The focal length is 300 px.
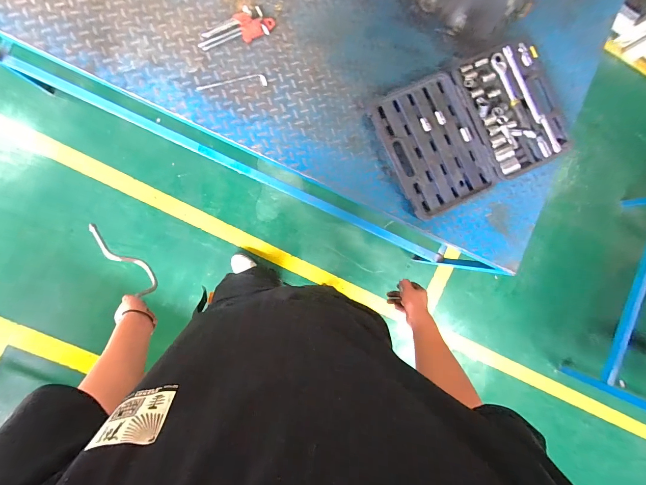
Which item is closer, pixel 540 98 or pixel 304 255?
pixel 540 98

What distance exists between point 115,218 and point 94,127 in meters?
0.43

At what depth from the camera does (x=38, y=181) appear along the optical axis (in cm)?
140.4

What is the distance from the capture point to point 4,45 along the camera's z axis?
114.3 centimetres

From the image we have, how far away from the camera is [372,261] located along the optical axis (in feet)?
5.45

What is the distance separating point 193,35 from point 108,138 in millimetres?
877

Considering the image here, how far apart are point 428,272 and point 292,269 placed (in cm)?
75.1

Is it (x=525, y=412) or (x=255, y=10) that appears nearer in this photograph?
(x=255, y=10)

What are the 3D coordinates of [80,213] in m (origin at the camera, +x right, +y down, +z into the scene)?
(-1.141, -0.136, 1.394)

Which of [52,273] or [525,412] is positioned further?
[525,412]

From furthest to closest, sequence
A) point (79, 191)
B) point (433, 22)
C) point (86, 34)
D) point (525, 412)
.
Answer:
point (525, 412) > point (79, 191) > point (433, 22) > point (86, 34)

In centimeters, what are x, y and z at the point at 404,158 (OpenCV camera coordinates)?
(24.4, -25.1, 88.1)

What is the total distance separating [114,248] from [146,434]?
4.915 feet

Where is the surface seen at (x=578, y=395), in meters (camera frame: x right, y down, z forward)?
(1.541, 0.920, 1.785)

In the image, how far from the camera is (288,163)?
852mm

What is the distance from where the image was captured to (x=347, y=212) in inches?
63.30

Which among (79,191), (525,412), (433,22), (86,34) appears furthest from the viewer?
(525,412)

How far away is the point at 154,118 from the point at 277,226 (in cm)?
81.0

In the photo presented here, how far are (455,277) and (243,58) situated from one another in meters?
1.57

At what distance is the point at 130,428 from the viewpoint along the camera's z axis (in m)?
0.22

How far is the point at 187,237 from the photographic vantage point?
1.50 meters

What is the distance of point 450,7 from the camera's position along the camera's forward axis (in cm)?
64.6

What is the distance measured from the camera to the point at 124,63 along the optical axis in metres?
0.80
